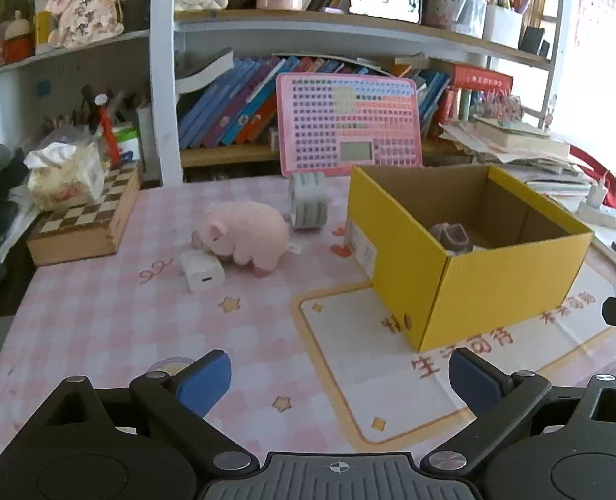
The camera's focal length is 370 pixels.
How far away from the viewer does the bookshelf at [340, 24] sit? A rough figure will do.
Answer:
Around 66 centimeters
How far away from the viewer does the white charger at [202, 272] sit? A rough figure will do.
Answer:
Around 41 centimeters
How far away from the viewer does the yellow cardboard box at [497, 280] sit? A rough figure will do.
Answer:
Around 32 centimeters
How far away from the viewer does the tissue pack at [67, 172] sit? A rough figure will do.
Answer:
Around 47 centimeters
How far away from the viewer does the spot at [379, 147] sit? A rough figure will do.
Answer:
Around 75 centimeters
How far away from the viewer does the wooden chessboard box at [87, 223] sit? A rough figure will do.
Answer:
Around 46 centimeters
